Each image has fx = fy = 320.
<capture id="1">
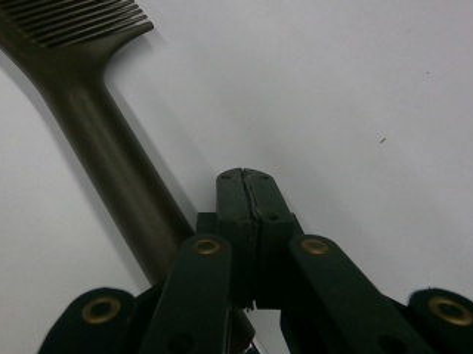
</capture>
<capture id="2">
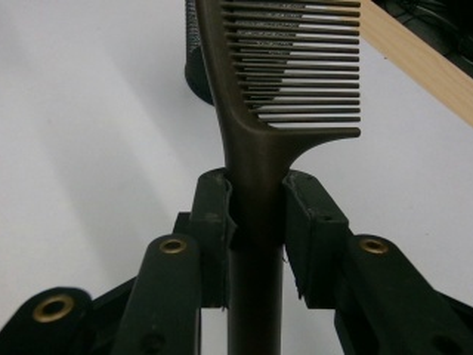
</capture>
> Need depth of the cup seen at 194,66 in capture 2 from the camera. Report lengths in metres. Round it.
Maybe 0.24 metres.
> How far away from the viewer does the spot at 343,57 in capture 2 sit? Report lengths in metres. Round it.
0.09 metres, roughly.
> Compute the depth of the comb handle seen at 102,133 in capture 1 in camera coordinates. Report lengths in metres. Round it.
The depth is 0.10 metres.
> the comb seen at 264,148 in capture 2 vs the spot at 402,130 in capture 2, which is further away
That's the spot at 402,130 in capture 2.
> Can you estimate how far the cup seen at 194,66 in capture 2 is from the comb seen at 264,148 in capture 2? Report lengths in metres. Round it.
~0.18 metres
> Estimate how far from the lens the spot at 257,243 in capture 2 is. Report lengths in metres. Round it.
Its depth is about 0.09 metres.
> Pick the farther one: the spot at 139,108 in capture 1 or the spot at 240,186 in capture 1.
The spot at 139,108 in capture 1 is deeper.
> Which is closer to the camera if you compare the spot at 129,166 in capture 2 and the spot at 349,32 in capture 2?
Closer: the spot at 349,32 in capture 2
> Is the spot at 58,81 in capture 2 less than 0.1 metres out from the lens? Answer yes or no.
no
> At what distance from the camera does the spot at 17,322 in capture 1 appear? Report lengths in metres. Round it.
Approximately 0.09 metres.
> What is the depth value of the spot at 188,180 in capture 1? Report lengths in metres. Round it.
Looks like 0.11 metres.
